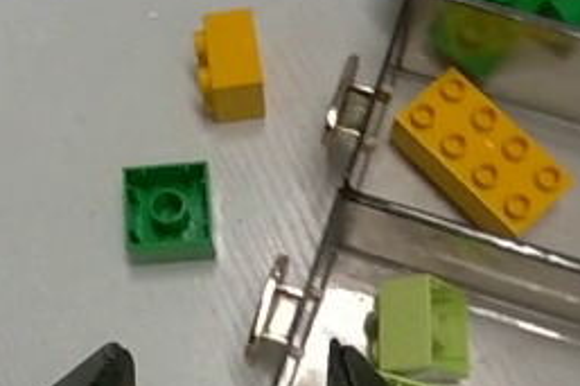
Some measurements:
[INFO] width of the orange eight-stud brick at (477, 150) in scene: 0.04 metres.
[INFO] width across the dark green brick at (165, 211): 0.03 metres.
[INFO] the small orange brick at (231, 66) max extent: 0.04 metres.
[INFO] length (the orange eight-stud brick at (477, 150)): 0.06 metres.
